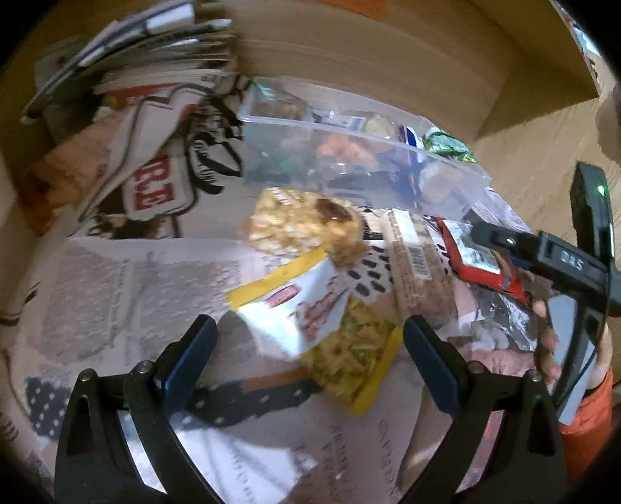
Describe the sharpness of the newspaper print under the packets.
Soft and blurry.
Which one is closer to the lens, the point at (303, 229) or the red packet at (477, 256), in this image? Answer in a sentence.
Comparing the point at (303, 229) with the red packet at (477, 256), the nearer to the camera is the point at (303, 229).
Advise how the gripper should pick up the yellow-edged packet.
Close the jaws gently around its sides so the contents aren't crushed.
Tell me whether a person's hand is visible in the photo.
Yes, part of a hand is visible at the right side.
